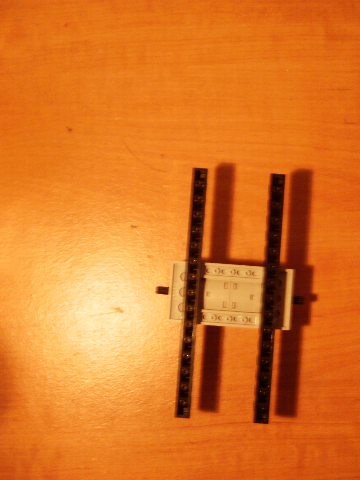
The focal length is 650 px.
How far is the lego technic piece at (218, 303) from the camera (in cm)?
34.8
